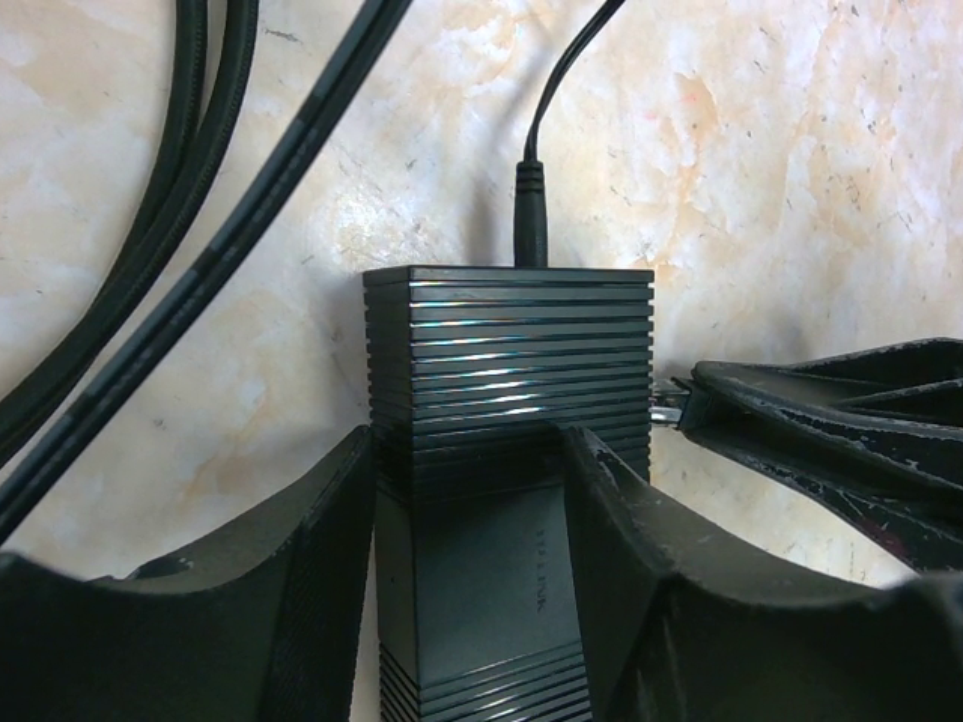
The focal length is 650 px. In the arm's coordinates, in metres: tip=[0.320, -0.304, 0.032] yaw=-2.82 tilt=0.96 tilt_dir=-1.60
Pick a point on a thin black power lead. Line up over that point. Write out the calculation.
Thin black power lead: pixel (188, 297)
Where the gripper would land: (472, 445)
Offset right in the picture ≈ -0.060 m
Offset up in the picture ≈ 0.033 m
Picture right, in the arm's axes = (cos(yaw), sin(yaw)) = (cos(-2.82), sin(-2.82)) = (-0.949, -0.316)
Picture up, in the arm's axes = (-sin(yaw), cos(yaw)) = (0.316, -0.949)
Move = offset right × picture right + offset up × picture up = -0.060 × (-0.949, -0.316) + 0.033 × (0.316, -0.949) = (0.067, -0.012) m
Goal = tip + move = (0.320, -0.304) + (0.067, -0.012) = (0.387, -0.316) m
Distance to move = √(0.067² + (-0.012)²) = 0.068 m
Lined up already (within 0.02 m)? 0.068 ≥ 0.02, so no
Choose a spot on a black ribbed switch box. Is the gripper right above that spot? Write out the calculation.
Black ribbed switch box: pixel (507, 346)
Where the gripper would land: (472, 445)
Offset right in the picture ≈ 0.002 m
Offset up in the picture ≈ 0.022 m
Picture right, in the arm's axes = (cos(yaw), sin(yaw)) = (cos(-2.82), sin(-2.82)) = (-0.949, -0.316)
Picture up, in the arm's axes = (-sin(yaw), cos(yaw)) = (0.316, -0.949)
Move = offset right × picture right + offset up × picture up = 0.002 × (-0.949, -0.316) + 0.022 × (0.316, -0.949) = (0.005, -0.022) m
Goal = tip + move = (0.320, -0.304) + (0.005, -0.022) = (0.325, -0.326) m
Distance to move = √(0.005² + (-0.022)²) = 0.023 m
Lined up (within 0.02 m)? 0.023 ≥ 0.02, so no
